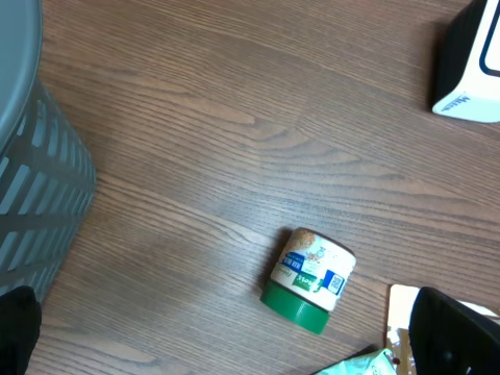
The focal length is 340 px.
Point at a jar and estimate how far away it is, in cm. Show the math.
Position in the image: (304, 288)
Opposite edges: (288, 319), (328, 238)
Apparent size = sqrt((328 - 288)^2 + (319 - 238)^2) = 90 px
True size ≈ 8.2 cm
Distance from the camera = focal length * true size / apparent size = 340 * 8.2 / 90 = 31.0 cm
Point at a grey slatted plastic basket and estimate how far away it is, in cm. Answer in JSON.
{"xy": [7, 185], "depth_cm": 15.4}
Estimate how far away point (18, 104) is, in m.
0.100
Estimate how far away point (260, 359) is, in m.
0.360
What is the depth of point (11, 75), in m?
0.099
